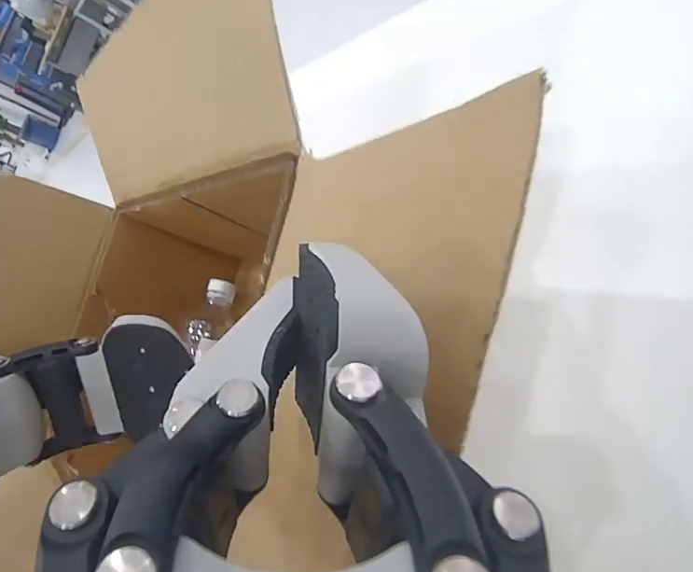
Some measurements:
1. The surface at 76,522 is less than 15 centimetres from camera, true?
Yes.
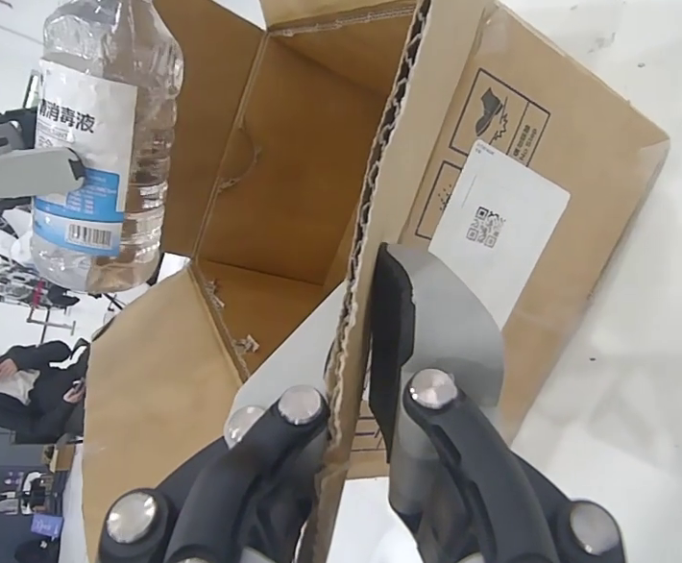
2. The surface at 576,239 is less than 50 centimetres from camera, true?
Yes.
